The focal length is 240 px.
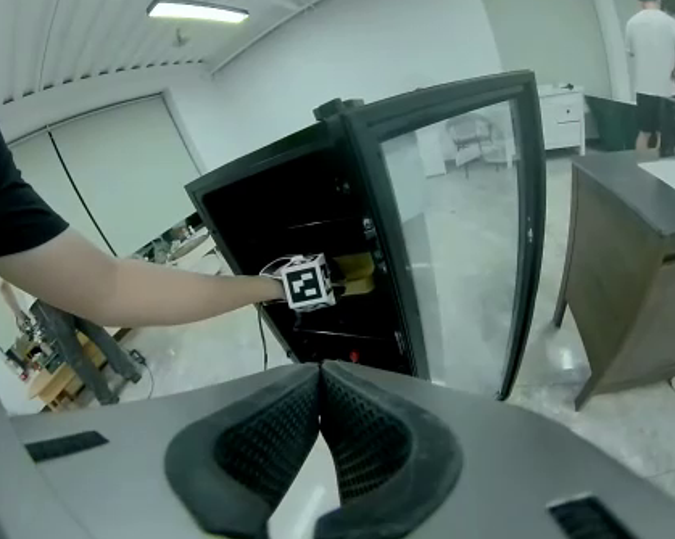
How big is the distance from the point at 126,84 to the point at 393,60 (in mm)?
3656

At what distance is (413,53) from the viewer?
228.9cm

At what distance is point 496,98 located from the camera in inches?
10.89

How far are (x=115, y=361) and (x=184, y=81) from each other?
4.008 m

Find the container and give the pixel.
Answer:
(342, 264)

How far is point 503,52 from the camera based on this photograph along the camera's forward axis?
1924mm

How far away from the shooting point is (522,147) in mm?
351

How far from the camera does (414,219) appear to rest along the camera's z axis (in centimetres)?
31.8

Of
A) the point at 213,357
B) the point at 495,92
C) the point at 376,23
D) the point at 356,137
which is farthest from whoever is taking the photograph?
the point at 376,23

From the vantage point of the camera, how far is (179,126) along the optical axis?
2.978 meters

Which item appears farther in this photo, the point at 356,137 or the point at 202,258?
the point at 202,258

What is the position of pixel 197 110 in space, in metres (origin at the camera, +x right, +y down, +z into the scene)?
(-2.257, -2.528, 3.071)

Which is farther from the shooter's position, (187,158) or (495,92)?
(187,158)

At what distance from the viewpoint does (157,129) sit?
2.705 metres

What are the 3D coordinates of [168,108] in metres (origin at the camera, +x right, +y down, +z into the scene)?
(-2.621, -2.441, 2.791)

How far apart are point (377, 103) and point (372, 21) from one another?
3558mm

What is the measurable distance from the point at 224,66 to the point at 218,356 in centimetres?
437.2

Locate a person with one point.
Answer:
(653, 50)

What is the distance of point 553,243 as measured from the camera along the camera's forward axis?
1.317 m
